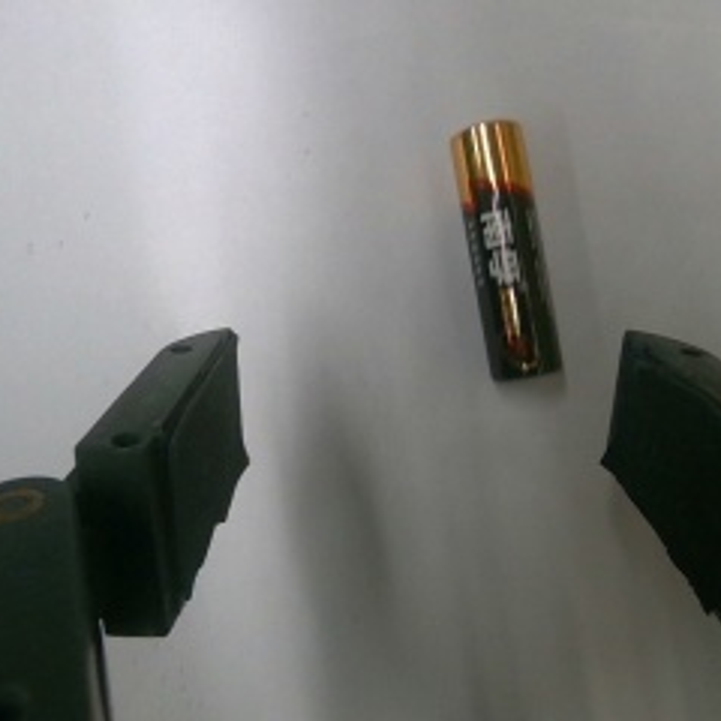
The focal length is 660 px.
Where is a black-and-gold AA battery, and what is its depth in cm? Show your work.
Location: (488, 145)
Edges: (485, 125), (526, 377)
Span in the image = √((526 - 485)² + (377 - 125)²) = 255 px
Actual span ≈ 4.9 cm
Distance = focal length × actual span / span in the image = 660 × 4.9 / 255 = 12.7 cm
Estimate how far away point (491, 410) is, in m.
0.135
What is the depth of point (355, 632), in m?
0.134
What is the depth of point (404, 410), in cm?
13.4
